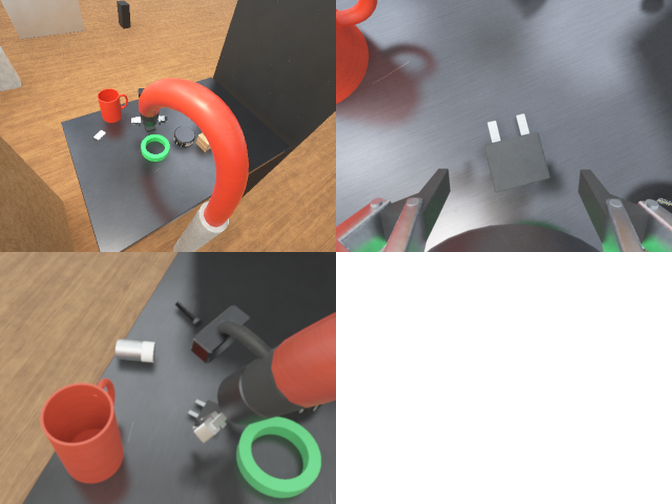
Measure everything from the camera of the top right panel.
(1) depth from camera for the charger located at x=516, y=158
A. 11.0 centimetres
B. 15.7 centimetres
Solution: B.
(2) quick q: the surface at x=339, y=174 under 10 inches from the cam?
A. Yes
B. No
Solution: A.
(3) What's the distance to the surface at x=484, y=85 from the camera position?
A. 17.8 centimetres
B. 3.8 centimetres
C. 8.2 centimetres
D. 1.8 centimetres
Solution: A.
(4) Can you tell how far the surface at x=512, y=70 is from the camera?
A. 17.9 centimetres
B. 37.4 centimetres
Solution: A.
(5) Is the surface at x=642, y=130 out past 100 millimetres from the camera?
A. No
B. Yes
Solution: B.
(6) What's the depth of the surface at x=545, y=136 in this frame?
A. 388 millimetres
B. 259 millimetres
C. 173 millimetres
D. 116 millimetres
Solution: C.
